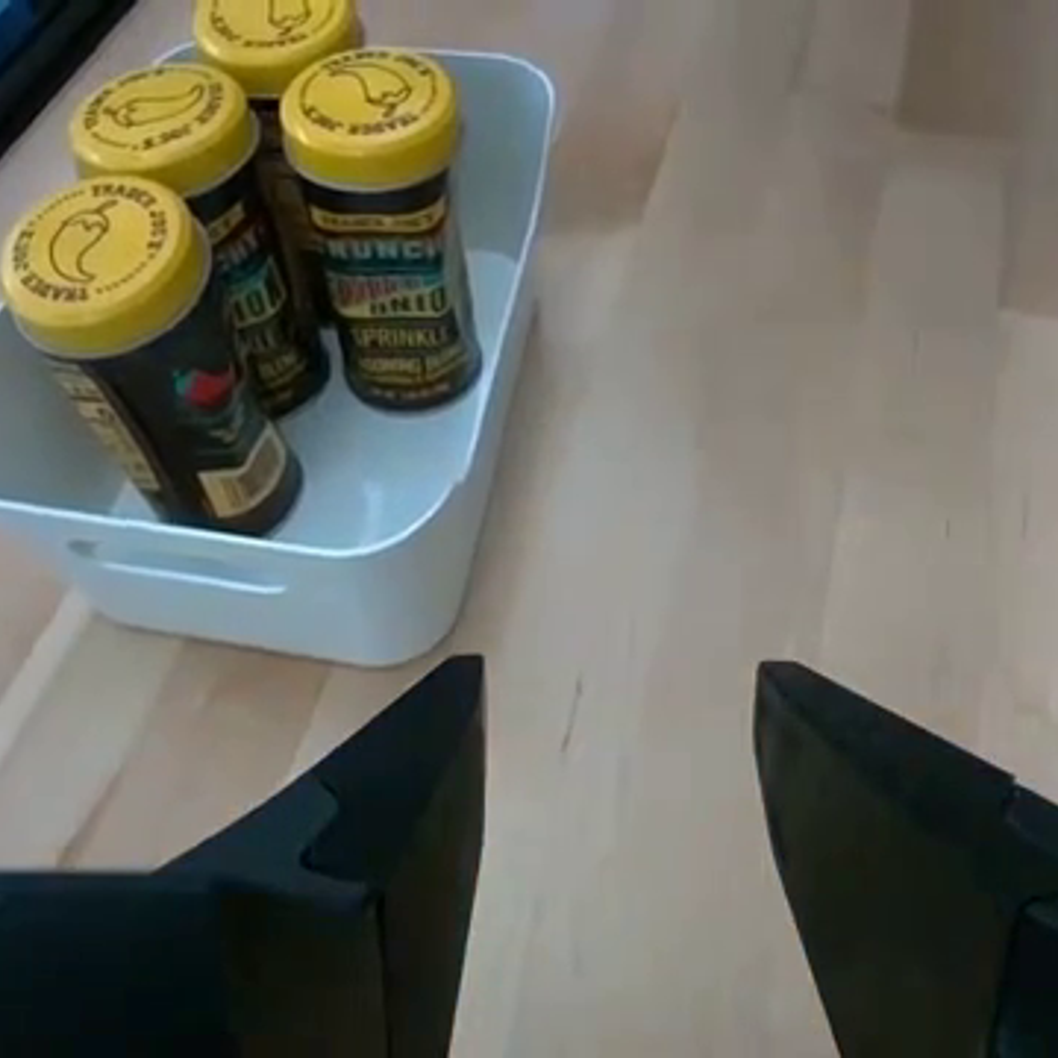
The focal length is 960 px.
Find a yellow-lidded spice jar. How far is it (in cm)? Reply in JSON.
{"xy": [107, 268], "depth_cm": 22.2}
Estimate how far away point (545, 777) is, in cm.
27.0
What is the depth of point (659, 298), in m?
0.36
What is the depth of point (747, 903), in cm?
25.0
